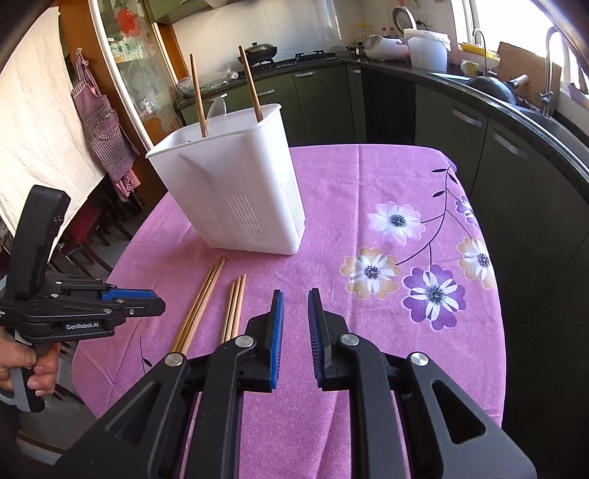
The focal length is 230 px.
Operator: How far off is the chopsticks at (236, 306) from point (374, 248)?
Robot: around 16.6cm
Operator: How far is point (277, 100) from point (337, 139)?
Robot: around 59.9cm
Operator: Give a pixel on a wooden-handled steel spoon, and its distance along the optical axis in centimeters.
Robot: not in the image
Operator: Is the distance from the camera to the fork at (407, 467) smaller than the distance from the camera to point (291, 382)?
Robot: not in view
